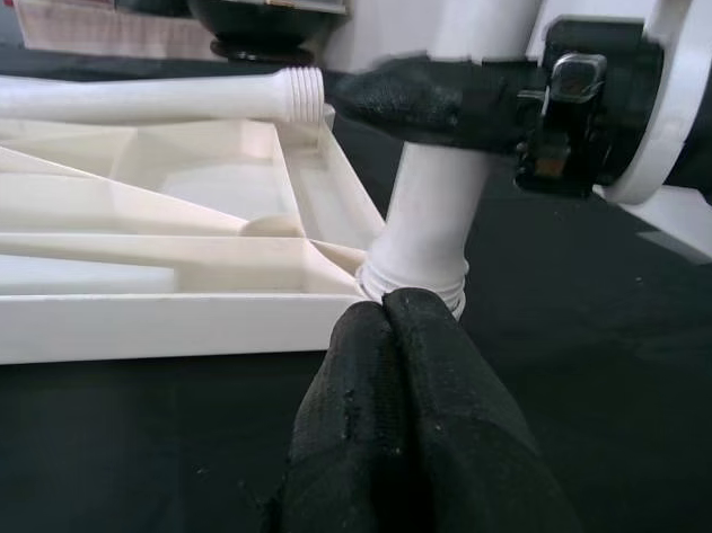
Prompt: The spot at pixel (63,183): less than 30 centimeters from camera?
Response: Yes

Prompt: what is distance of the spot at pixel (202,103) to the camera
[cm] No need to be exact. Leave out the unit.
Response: 38

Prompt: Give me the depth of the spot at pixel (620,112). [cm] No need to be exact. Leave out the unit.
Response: 13

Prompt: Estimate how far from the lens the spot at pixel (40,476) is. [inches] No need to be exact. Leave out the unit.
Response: 6

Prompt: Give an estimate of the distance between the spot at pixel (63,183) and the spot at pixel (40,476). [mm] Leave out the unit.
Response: 155

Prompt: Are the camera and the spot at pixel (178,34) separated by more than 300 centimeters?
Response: No

